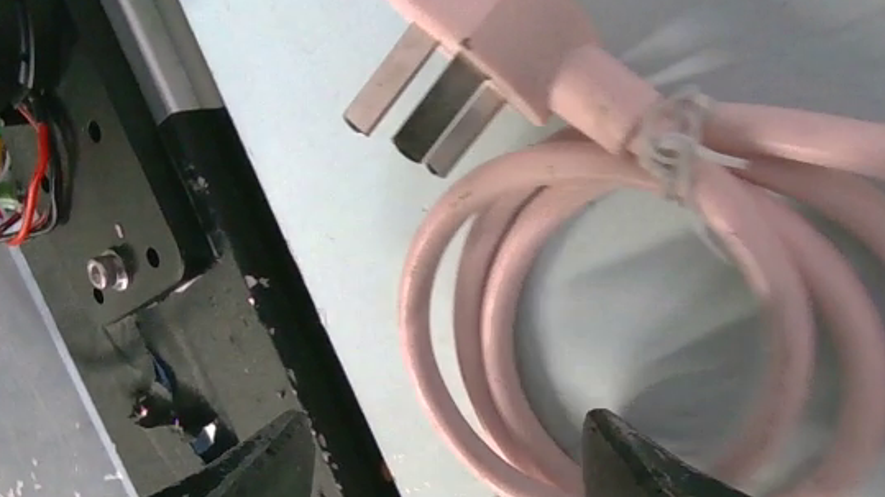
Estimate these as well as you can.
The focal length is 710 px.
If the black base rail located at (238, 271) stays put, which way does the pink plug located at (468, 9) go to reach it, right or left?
Left
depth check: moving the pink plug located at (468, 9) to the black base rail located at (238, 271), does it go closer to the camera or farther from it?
Farther
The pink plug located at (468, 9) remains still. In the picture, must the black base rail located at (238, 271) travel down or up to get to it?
Up
